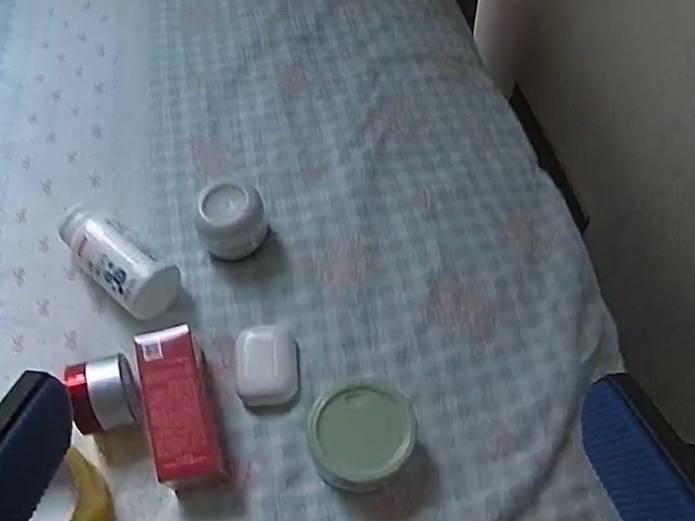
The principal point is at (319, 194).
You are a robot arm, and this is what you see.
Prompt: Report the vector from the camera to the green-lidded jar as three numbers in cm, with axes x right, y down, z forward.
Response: (2.5, 13.3, 36.4)

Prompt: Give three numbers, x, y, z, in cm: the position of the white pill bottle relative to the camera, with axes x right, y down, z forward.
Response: (-15.1, 3.8, 42.5)

